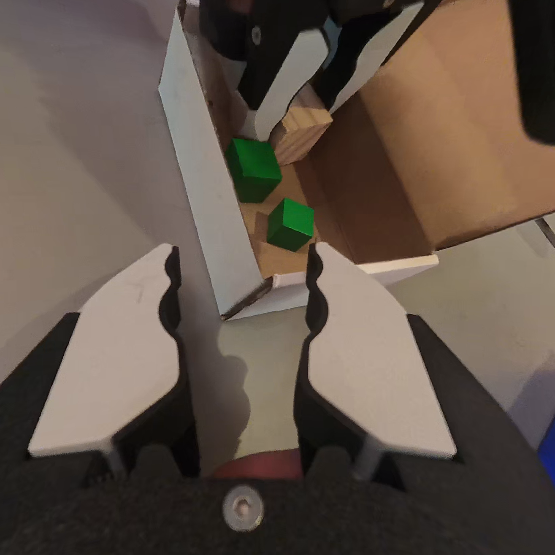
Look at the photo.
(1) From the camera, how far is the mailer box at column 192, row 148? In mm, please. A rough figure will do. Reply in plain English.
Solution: Seen from the camera, the mailer box at column 192, row 148 lies at a depth of 167 mm.
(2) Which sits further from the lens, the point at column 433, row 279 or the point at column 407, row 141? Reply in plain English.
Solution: Of the point at column 407, row 141 and the point at column 433, row 279, the one sitting further away is the point at column 433, row 279.
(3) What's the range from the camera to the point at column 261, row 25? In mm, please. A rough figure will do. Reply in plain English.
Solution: From where the picture was taken, the point at column 261, row 25 is about 119 mm away.
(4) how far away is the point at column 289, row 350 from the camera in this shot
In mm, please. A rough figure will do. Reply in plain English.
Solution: From the viewpoint of this photo, the point at column 289, row 350 is 183 mm away.
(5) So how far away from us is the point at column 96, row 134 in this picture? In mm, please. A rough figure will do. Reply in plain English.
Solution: From the viewpoint of this photo, the point at column 96, row 134 is 172 mm away.
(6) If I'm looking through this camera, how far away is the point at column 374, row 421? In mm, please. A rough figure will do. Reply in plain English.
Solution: The point at column 374, row 421 is at a depth of 67 mm.
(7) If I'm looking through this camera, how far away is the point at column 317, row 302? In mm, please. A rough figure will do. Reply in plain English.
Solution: The point at column 317, row 302 lies at roughly 101 mm from the camera.
